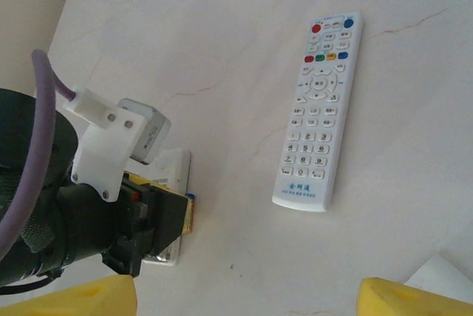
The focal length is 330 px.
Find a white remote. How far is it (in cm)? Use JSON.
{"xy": [306, 173], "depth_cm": 27.2}
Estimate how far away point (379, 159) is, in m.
0.266
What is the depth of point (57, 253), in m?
0.217
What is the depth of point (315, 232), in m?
0.280
